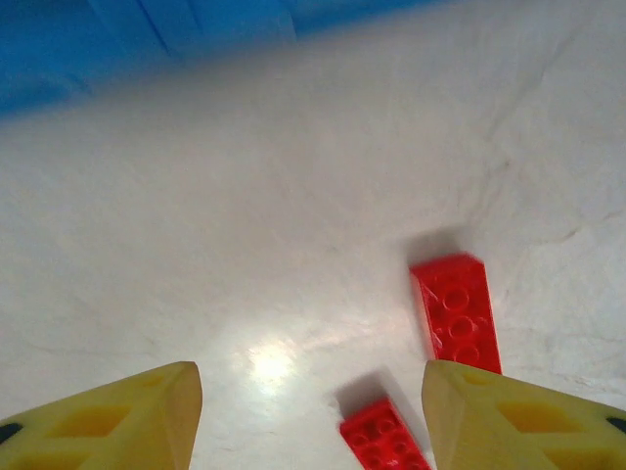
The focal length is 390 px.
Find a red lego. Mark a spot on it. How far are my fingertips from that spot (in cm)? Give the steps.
Where the fingertips would meet: pixel (310, 381), depth: about 9.3 cm
Red lego: pixel (451, 283), depth: about 18.4 cm
Forward = object depth - fingertip depth = 18.4 - 9.3 = 9.1 cm
Right of the fingertips: about 6.8 cm
Down from the fingertips: about -1.3 cm
Distance = sqrt(forward^2 + right^2 + down^2) = sqrt(9.1^2 + 6.8^2 + (-1.3)^2) = 11.4 cm
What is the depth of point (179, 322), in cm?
20.4
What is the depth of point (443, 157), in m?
0.191
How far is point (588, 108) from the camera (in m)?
0.189
